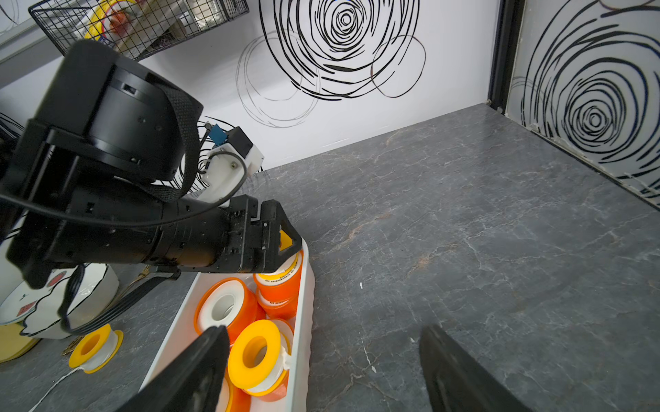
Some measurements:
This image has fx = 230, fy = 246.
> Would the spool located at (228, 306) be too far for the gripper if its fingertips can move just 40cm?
no
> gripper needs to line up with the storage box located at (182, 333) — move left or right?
left
